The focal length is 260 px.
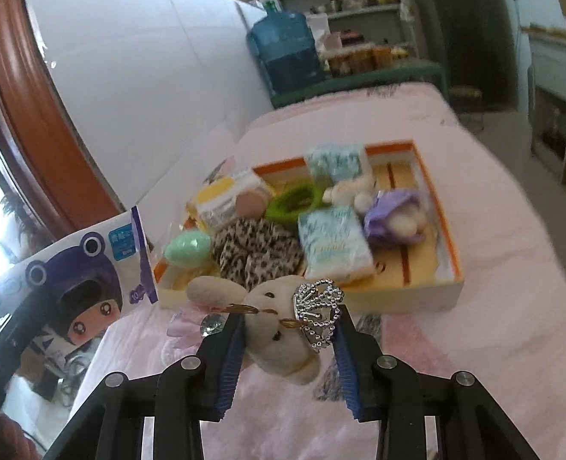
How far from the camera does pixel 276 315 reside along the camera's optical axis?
0.108 m

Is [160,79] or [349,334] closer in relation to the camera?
[349,334]

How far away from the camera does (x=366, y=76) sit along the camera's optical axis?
95.0 centimetres

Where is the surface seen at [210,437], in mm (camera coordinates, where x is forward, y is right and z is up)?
(145, -55, -152)

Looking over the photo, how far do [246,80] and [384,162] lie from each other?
77.4 cm

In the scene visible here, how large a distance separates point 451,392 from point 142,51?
0.633m

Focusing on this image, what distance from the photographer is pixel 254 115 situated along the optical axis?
89.7 centimetres

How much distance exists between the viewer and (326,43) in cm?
124.6

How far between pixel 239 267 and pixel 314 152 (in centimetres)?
16.3

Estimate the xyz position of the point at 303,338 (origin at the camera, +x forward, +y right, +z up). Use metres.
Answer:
(0.104, 0.009, -0.045)

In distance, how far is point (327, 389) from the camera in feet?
0.503

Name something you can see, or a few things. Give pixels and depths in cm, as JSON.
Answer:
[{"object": "plush rabbit", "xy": [278, 318], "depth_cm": 10.7}, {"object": "orange-rimmed tray", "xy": [450, 245], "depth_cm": 17.4}, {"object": "pink bedspread", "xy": [488, 336], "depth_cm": 13.3}, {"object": "silver crown", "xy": [317, 301], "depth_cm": 10.9}]

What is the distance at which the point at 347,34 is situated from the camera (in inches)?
63.77

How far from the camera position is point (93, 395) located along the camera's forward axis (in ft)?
0.168

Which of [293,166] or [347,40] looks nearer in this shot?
[293,166]

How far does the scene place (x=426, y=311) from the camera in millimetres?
169

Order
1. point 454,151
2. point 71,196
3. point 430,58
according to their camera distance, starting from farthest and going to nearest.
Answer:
point 430,58, point 454,151, point 71,196

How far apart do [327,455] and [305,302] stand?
109 mm
